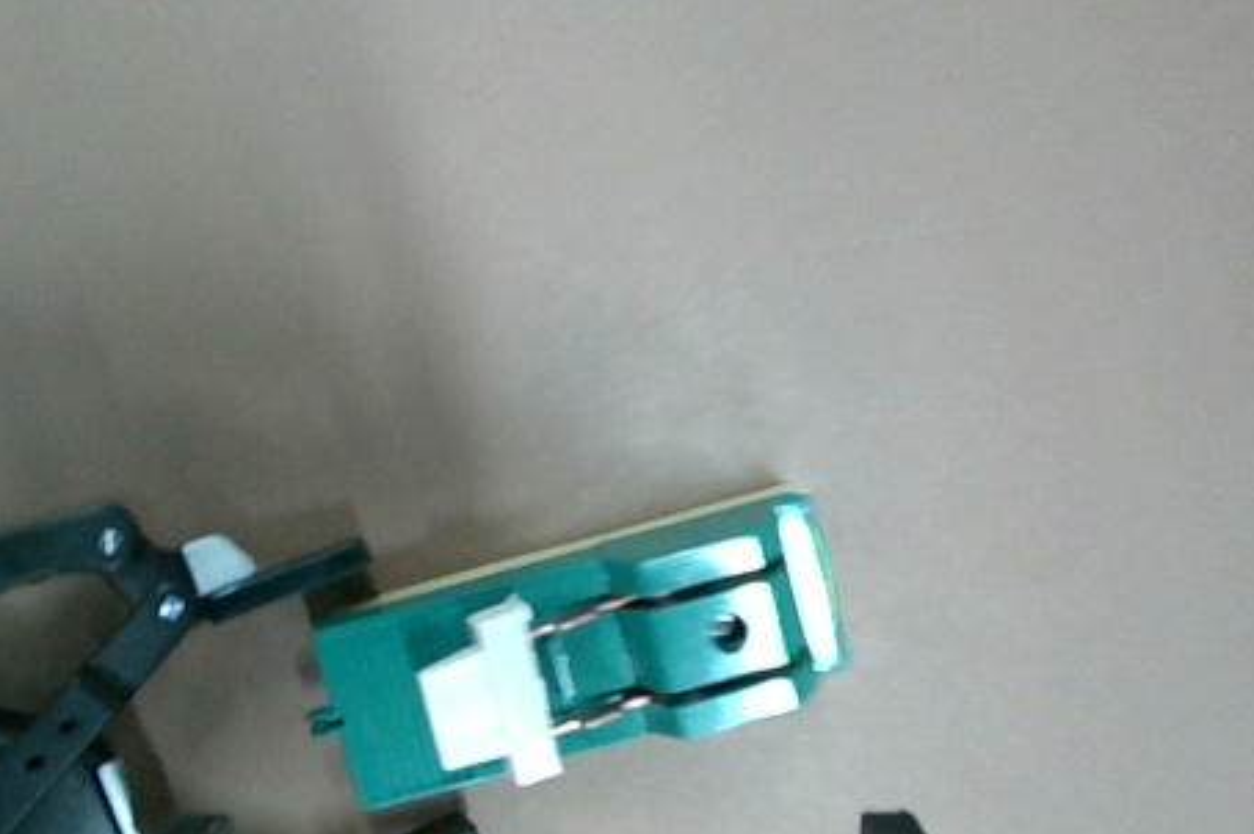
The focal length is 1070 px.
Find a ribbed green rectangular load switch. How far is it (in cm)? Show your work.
Pixel: (694, 625)
Opposite edges: (313, 727), (833, 587)
Apparent size = sqrt((833 - 313)^2 + (727 - 587)^2) = 539 px
Physical size ≈ 12.2 cm
Depth = focal length * physical size / apparent size = 1070 * 12.2 / 539 = 24.2 cm
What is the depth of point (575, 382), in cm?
27.0
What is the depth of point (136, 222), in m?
0.259
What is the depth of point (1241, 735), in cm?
29.2
